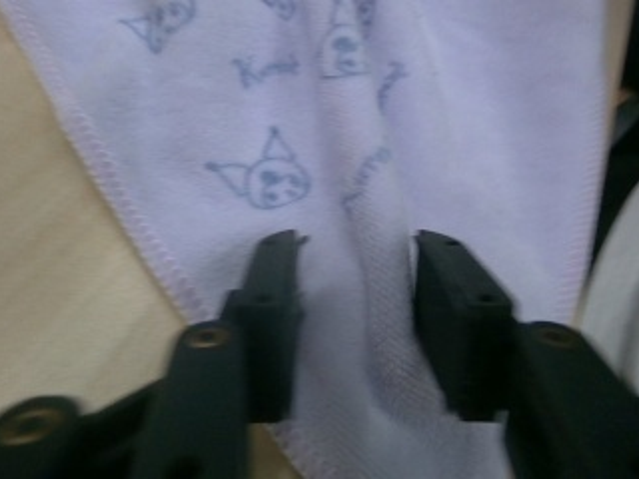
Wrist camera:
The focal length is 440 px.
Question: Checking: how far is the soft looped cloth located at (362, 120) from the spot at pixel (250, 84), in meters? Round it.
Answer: They're about 0.04 m apart.

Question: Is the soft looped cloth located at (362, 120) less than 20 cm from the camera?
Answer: yep

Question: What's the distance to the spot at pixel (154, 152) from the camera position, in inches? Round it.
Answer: 4 in.

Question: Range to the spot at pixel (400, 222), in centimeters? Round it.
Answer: Roughly 11 cm.

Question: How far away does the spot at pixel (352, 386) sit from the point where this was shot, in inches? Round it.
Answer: The camera is 4 in from the spot at pixel (352, 386).

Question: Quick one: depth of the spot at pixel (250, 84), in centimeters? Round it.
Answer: About 13 cm.

